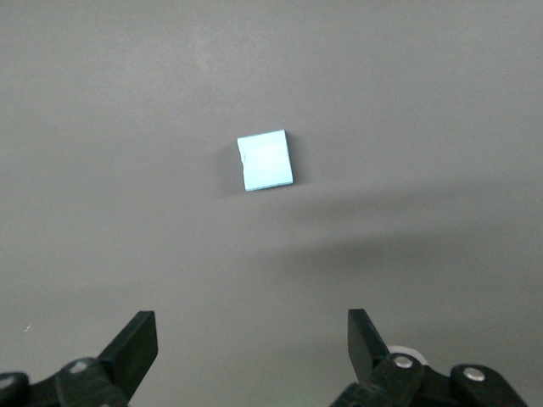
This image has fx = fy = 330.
The gap from the gripper tips to the blue block near x=265, y=152 is around 265 millimeters.
